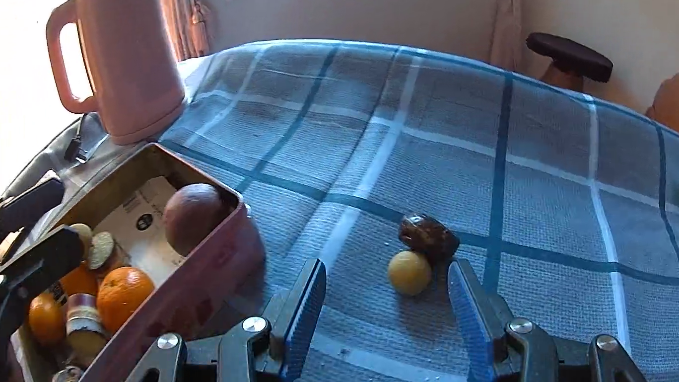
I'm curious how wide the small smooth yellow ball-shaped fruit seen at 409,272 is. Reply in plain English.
The width across the small smooth yellow ball-shaped fruit seen at 409,272 works out to 25 mm.
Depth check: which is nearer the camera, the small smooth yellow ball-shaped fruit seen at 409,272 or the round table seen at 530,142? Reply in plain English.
Looking at the small smooth yellow ball-shaped fruit seen at 409,272 and the round table seen at 530,142, what sits nearer the lens is the small smooth yellow ball-shaped fruit.
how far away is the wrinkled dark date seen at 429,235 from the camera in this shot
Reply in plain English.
The distance from the camera to the wrinkled dark date seen at 429,235 is 174 mm.
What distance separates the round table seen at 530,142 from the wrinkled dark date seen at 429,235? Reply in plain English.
The actual distance between the round table seen at 530,142 and the wrinkled dark date seen at 429,235 is close to 174 mm.
